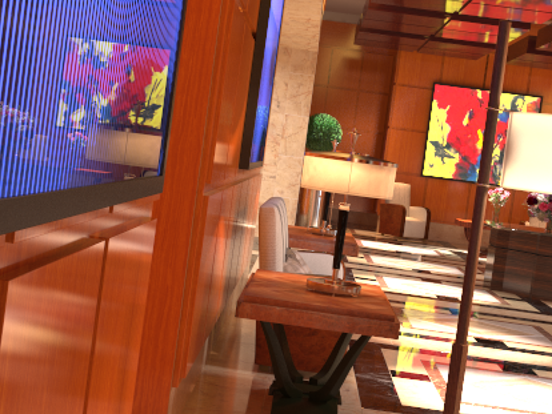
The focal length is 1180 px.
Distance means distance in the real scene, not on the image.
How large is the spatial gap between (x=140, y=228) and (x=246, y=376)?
3.81 metres

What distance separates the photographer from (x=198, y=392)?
5.96m

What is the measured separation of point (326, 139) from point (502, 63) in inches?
633

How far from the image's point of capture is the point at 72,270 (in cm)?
203

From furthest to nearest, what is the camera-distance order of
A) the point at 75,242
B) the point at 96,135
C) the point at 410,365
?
1. the point at 410,365
2. the point at 75,242
3. the point at 96,135

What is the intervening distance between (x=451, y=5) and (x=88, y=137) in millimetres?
13073

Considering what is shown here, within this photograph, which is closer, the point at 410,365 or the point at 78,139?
the point at 78,139

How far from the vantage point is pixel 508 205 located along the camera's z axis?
21.6 metres

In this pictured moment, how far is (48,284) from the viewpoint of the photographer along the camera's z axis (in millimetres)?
1845

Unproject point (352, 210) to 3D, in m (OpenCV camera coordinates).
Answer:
(1.55, 0.08, 23.97)

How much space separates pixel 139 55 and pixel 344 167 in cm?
346

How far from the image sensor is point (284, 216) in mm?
7609

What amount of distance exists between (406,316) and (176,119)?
5775mm

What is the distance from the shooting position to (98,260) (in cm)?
228

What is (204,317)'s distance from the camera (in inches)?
216

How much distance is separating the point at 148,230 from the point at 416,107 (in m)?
18.9

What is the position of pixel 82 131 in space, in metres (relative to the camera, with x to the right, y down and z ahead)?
(-0.28, -0.11, 1.67)

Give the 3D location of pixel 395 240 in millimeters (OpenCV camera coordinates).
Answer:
(2032, 566, 20202)

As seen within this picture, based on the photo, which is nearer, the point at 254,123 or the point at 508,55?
the point at 254,123

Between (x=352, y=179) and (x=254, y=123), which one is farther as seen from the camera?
(x=254, y=123)

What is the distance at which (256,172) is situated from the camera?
31.4 feet

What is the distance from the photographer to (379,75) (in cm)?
2378

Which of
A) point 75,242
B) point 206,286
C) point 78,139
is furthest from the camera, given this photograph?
point 206,286
